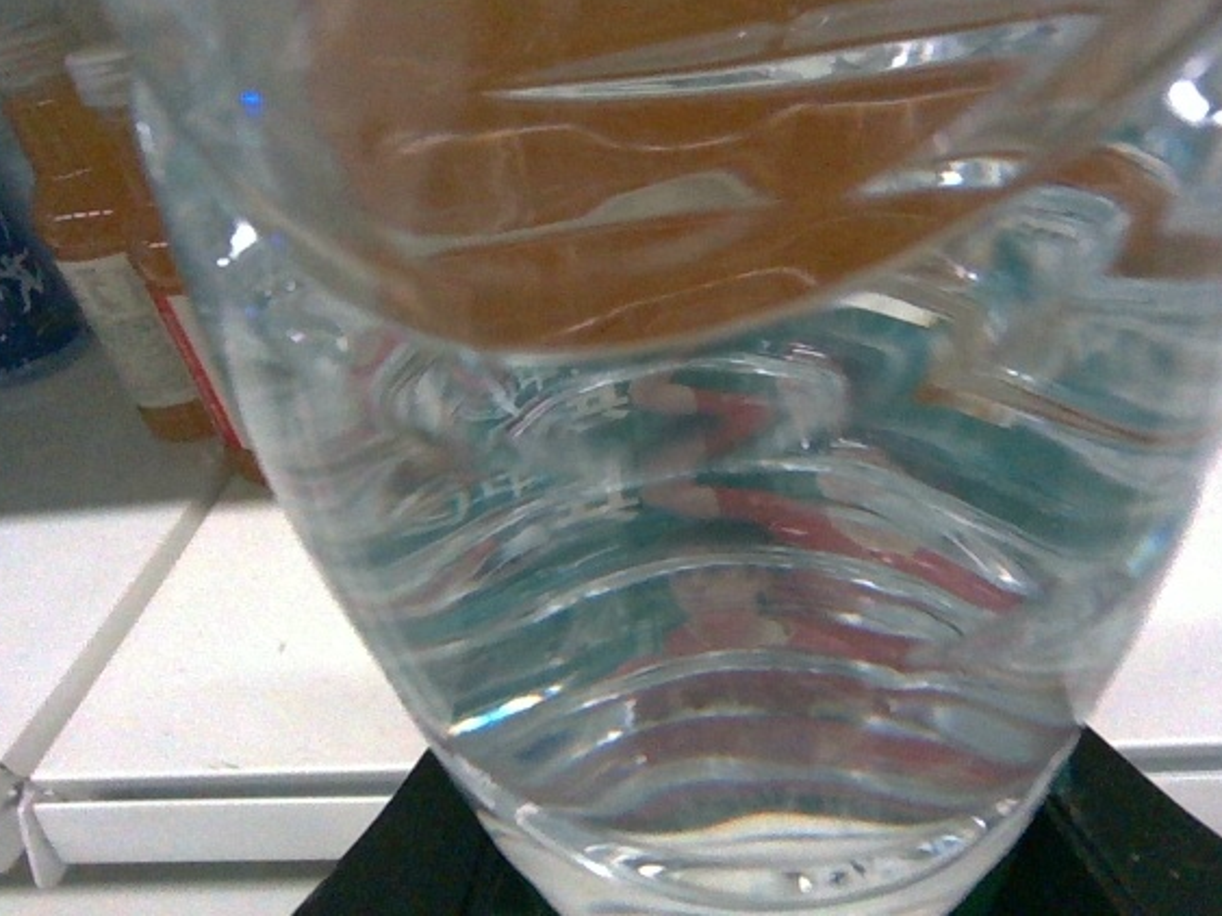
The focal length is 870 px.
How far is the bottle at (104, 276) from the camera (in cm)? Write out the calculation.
True size: about 19.7 cm
Endpoints: (14, 26), (162, 436)
Size in the image = sqrt((162 - 14)^2 + (436 - 26)^2) = 436 px
Depth = focal length * true size / size in the image = 870 * 19.7 / 436 = 39.3 cm
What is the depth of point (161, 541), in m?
0.387
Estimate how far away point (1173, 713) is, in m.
0.255
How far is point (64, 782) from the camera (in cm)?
29.3
